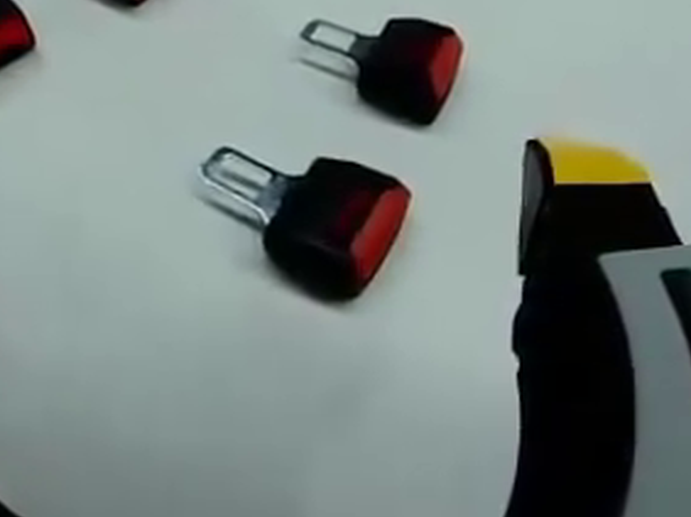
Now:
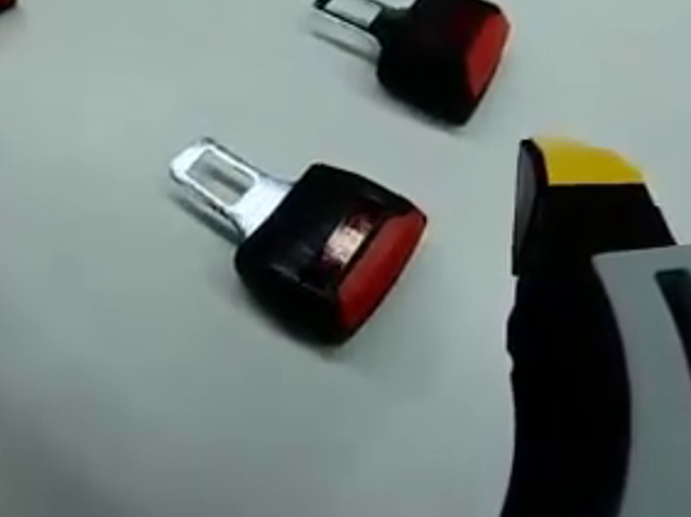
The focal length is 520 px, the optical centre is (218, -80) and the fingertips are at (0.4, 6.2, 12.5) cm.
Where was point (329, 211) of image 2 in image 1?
[335, 193]
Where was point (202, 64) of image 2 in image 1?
[209, 90]
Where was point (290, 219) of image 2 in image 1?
[303, 203]
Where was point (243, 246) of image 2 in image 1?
[267, 230]
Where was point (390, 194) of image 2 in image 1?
[381, 175]
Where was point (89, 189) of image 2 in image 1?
[126, 198]
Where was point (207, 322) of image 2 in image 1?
[236, 294]
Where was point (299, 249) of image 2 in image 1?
[315, 222]
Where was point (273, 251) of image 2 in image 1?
[293, 227]
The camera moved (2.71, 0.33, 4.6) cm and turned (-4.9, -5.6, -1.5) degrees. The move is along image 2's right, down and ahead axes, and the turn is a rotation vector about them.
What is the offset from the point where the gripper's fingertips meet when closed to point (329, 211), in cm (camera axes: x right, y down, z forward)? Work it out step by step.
Same point in image 1: (335, 193)
Lens distortion: noticeable, but triangulation still works here
With the camera's turn undone = (335, 193) rotated by (4.9, 5.6, 1.5) degrees = (377, 148)
Parallax in y = 148 - 211 = -63 px
Pixels from centre = 148 - (-80) = 228 px
Depth = (focal length * move down - pixels from centre * move ahead) / parallax = (520 * 0.33 - 228 * 4.6) / (-63) = (171.6 - 1048.8) / (-63) = -877.2 / (-63) = 13.9 cm
Right of the camera ≈ 3.4 cm
Down from the camera ≈ 9.0 cm
Offset = (right, down, depth) - fingertips = (3.4, 9.0, 13.9) - (0.4, 6.2, 12.5) = (3.0, 2.8, 1.4) cm
Would the fingertips close on that exact spot? no
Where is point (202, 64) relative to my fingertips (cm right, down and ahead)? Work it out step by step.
Same point in image 1: (209, 90)
Lens distortion: small
With the camera's turn undone = (209, 90) rotated by (4.9, 5.6, 1.5) degrees = (256, 43)
Parallax in x = 256 - 202 = 54 px
Pixels from centre = 256 - 218 = 38 px
Depth = (focal length * move right - pixels from centre * move ahead) / parallax = (520 * 2.71 - 38 * 4.6) / 54 = (1409.2 - 174.8) / 54 = 1234.4 / 54 = 22.9 cm
Right of the camera ≈ -0.8 cm
Down from the camera ≈ 6.6 cm
Offset = (right, down, depth) - fingertips = (-0.8, 6.6, 22.9) - (0.4, 6.2, 12.5) = (-1.2, 0.4, 10.4) cm
Would the fingertips close on that exact spot? no
